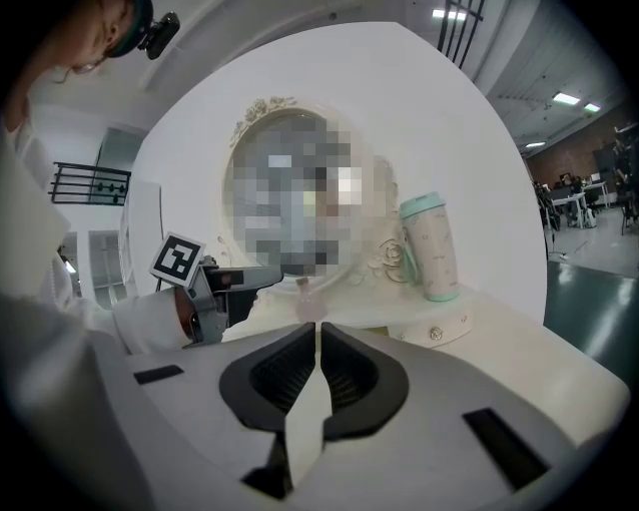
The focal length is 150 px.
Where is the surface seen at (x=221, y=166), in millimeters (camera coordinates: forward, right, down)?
(484, -386, -347)

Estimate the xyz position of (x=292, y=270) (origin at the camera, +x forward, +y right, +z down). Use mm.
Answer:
(453, -80, 44)

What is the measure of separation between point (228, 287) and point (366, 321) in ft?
0.810

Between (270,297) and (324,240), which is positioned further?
(270,297)

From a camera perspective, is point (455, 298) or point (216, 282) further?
point (455, 298)

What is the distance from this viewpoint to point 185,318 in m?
0.160

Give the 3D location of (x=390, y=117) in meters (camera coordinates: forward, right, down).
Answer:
(0.303, 0.193, -0.376)

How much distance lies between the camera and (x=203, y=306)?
0.159m

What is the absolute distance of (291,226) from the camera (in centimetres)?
44.7

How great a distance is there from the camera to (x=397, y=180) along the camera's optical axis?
1.046 ft

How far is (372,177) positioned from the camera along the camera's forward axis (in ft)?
1.088

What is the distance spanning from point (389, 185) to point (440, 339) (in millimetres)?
346

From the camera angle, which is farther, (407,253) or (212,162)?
(212,162)

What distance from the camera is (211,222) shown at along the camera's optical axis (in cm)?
53.0

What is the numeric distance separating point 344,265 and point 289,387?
32.0 cm

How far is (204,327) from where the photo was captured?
162 mm

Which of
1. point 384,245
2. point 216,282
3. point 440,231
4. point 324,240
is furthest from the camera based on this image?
point 324,240

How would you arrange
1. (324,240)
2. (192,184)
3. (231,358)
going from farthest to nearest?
(192,184), (324,240), (231,358)

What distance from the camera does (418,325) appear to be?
0.233m

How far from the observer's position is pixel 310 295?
0.412m

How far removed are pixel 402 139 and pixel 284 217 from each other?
398 millimetres

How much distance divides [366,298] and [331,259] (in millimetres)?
136

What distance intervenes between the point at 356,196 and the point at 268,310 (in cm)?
43.5
